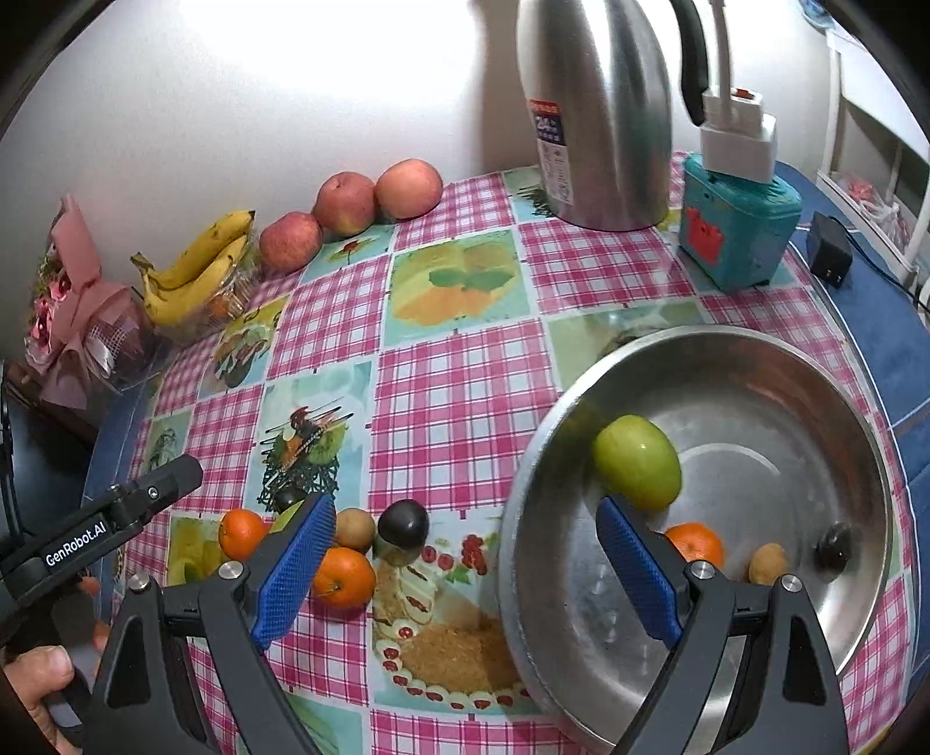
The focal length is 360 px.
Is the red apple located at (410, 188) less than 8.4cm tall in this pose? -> yes
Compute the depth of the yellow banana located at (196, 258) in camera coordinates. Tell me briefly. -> 34.4cm or so.
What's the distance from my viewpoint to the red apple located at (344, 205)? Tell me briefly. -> Maybe 34.3cm.
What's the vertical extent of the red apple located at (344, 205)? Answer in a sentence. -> I'd say 6.3cm.
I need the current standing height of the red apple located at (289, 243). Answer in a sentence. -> It's 5.7cm tall.
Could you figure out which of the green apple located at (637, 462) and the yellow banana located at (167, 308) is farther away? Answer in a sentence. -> It would be the yellow banana.
